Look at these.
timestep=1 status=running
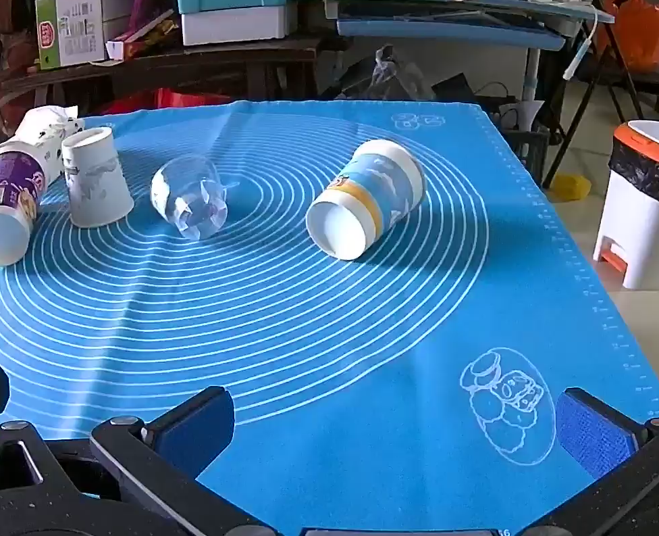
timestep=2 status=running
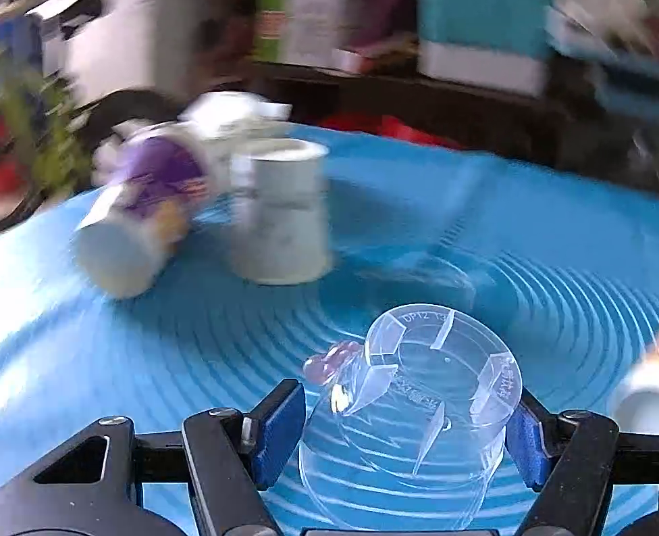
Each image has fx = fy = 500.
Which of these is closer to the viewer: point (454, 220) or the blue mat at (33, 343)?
The blue mat at (33, 343).

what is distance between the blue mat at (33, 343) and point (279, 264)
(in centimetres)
Roughly 13.3 cm.

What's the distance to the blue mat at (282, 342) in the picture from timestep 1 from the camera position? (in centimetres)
Roughly 29.2 cm.

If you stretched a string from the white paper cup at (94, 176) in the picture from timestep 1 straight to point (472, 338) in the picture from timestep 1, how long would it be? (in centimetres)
Roughly 33.6 cm.

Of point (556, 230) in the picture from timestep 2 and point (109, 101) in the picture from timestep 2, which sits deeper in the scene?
Point (109, 101) in the picture from timestep 2.

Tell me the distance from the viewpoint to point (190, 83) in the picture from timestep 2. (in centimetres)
Roughly 134.1 cm.

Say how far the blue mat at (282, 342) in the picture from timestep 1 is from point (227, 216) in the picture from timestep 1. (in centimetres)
Roughly 14.2 cm.

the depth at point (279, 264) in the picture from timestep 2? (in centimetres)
Roughly 26.3 cm.

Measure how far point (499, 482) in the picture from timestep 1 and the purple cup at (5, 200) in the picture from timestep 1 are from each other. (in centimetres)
Roughly 41.6 cm.

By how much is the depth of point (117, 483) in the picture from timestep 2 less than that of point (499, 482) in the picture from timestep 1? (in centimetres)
13.6 cm.

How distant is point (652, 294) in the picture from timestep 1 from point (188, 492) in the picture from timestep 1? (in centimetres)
Roughly 124.6 cm.

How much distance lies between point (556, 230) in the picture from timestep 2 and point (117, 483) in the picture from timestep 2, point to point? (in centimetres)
Roughly 31.7 cm.

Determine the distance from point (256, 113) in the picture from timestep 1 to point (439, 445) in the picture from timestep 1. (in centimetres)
Roughly 55.3 cm.

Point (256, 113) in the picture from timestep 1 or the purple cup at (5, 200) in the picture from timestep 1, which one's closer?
The purple cup at (5, 200) in the picture from timestep 1.

